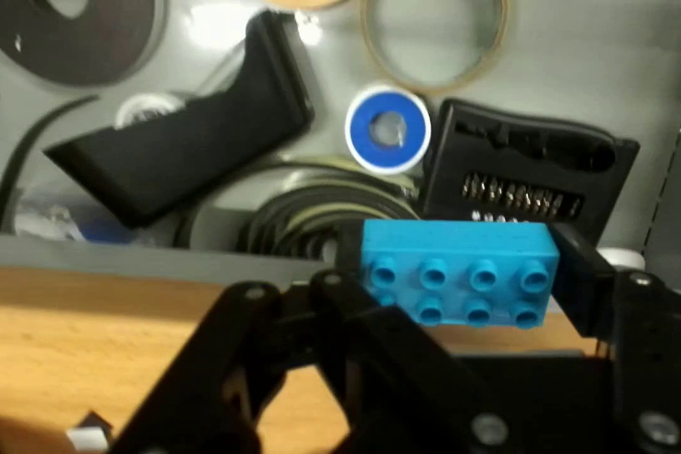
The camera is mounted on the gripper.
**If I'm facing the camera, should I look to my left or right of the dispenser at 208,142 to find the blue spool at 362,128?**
left

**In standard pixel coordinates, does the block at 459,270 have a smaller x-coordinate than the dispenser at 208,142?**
no

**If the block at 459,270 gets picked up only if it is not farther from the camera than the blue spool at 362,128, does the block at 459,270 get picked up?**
yes

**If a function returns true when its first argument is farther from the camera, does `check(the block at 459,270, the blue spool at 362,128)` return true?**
no

